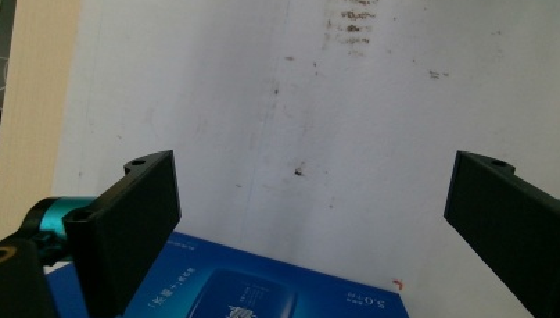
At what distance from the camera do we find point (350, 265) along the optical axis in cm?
27.6

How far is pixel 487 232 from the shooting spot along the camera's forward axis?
0.083 m

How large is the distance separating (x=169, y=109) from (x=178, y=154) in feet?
0.146

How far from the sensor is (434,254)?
265 millimetres

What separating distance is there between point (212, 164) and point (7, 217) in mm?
260

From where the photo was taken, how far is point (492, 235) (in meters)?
0.081

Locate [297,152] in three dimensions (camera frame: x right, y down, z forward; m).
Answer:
(0.016, -0.006, 0.276)

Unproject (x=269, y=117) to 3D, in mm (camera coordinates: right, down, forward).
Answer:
(-9, -38, 277)

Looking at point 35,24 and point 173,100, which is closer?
point 173,100

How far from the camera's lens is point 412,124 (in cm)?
26.0

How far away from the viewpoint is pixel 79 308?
6.48 inches

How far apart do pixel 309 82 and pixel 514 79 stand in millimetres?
172

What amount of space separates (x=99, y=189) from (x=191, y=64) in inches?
6.23

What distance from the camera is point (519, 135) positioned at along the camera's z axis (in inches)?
9.79

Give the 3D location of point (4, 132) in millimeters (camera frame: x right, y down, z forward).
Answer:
(-307, -29, 339)

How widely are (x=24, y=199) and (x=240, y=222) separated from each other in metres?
0.256

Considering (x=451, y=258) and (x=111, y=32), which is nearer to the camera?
(x=451, y=258)

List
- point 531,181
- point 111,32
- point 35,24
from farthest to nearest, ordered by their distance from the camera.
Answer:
point 35,24, point 111,32, point 531,181

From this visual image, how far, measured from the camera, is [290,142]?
0.276 meters

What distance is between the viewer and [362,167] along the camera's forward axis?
0.268m

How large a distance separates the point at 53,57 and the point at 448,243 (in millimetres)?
437

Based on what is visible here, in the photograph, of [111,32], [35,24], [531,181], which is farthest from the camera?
[35,24]
